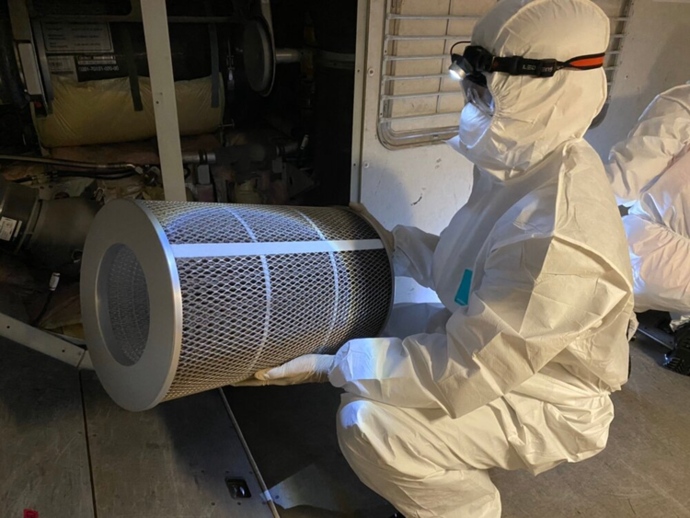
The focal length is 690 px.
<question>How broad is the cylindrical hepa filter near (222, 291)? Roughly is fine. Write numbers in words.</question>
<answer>Twenty-seven centimetres</answer>
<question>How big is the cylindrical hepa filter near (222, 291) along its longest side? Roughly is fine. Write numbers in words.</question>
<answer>Forty-seven centimetres</answer>
